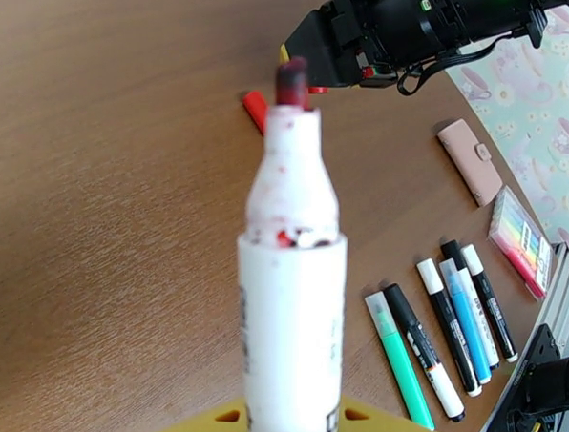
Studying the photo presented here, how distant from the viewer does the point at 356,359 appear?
0.287m

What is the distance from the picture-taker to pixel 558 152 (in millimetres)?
527

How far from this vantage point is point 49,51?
257mm

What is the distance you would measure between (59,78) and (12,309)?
17.1cm

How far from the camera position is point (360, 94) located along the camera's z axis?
412 millimetres

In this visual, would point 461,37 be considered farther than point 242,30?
No

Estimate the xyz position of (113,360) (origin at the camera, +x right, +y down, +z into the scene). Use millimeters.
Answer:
(-101, 85, 209)

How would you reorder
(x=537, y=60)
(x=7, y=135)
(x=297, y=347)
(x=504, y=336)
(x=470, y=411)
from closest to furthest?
(x=297, y=347) < (x=7, y=135) < (x=470, y=411) < (x=504, y=336) < (x=537, y=60)

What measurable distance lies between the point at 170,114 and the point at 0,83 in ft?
0.469

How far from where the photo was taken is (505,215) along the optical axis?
45.0cm

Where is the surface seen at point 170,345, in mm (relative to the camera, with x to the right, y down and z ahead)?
(-70, 79, 230)

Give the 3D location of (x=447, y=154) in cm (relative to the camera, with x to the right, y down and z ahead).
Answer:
(19.6, -7.4, 45.4)

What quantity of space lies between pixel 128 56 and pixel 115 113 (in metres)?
0.059

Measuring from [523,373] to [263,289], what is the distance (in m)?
0.453

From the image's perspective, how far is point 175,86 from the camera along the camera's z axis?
302 mm

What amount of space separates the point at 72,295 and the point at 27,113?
134mm

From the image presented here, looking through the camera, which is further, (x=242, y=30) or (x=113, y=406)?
(x=242, y=30)

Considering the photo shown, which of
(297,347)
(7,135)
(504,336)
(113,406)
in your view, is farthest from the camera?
(504,336)

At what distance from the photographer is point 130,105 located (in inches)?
10.91

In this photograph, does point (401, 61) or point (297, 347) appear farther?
point (401, 61)

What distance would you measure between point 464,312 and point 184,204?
0.881 ft

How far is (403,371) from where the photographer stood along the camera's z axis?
288 millimetres

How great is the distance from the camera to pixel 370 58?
0.236 metres
